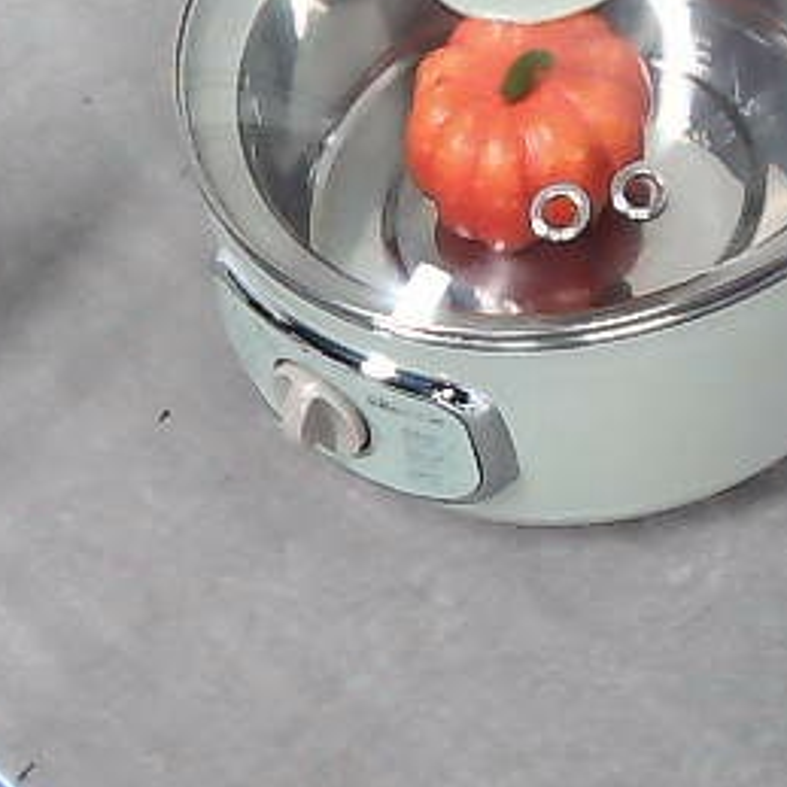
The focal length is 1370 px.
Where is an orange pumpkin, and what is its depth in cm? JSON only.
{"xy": [527, 107], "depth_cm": 44.6}
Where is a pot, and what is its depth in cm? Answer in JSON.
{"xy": [621, 372], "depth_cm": 38.8}
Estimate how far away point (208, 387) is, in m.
0.566
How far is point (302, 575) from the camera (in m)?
0.522
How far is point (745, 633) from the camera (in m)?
0.468
